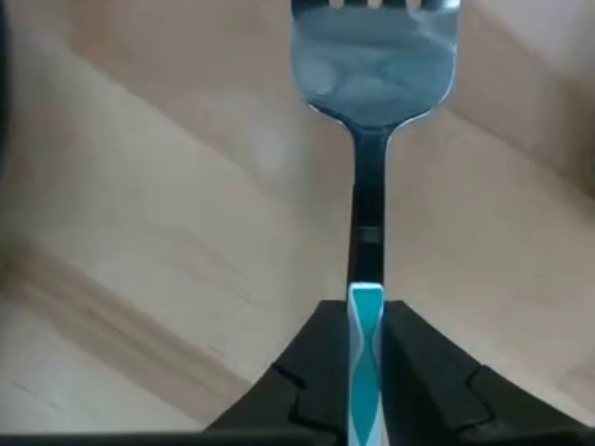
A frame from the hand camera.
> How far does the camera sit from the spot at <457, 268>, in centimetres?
Roughly 11.7 cm.
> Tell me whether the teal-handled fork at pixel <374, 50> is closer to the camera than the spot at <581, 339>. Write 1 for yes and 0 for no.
1
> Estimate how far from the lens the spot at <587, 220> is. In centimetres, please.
Roughly 11.1 cm.
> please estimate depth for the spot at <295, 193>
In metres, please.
Roughly 0.117 m.
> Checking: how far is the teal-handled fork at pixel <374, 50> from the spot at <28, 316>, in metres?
Roughly 0.106 m.
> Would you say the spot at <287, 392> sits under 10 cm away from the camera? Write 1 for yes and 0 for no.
1
